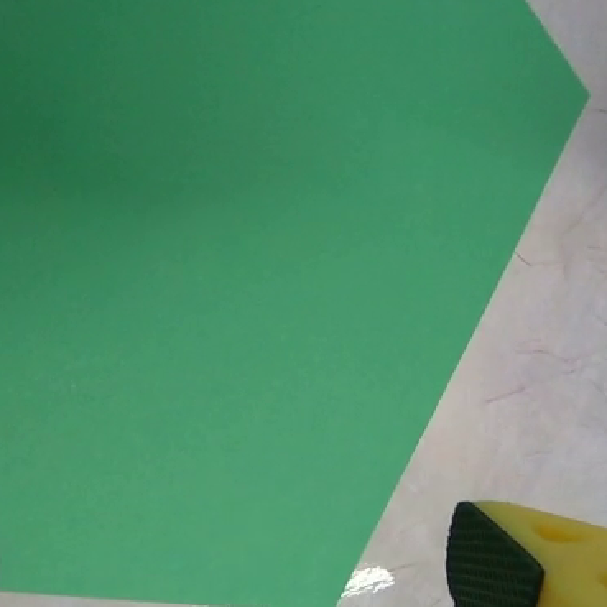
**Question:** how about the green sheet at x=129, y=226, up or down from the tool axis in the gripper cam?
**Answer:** up

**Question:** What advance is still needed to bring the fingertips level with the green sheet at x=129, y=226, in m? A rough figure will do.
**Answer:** 0.06

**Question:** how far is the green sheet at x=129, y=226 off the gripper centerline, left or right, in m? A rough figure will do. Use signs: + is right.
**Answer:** -0.02

